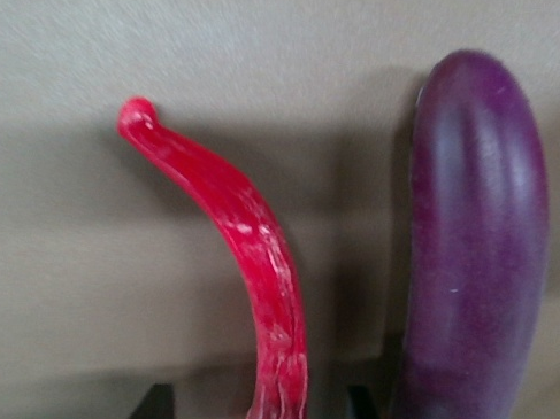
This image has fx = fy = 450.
- Give me the direct distance from the surface at (559, 374) to the red chili pepper near (260, 301). Answer in centimeters. No need to be exact.
- Straight line: 14 cm.
- Compared with the surface at (201, 41), is the surface at (559, 374) closer to the camera?
- No
- How far into the scene is the surface at (215, 14), counting from the camera in centimeters? No need to be exact.
- About 13 cm.
- How far is the surface at (307, 294) from where the picture was taken in centimeters? No need to be exact.
- About 15 cm.
- The red chili pepper near (260, 301) — depth in centimeters? No need to be exact.
- 14 cm, roughly.
- What depth would a depth sensor at the camera report for the surface at (373, 47) in centimeters? No need to be exact.
- Looks like 14 cm.
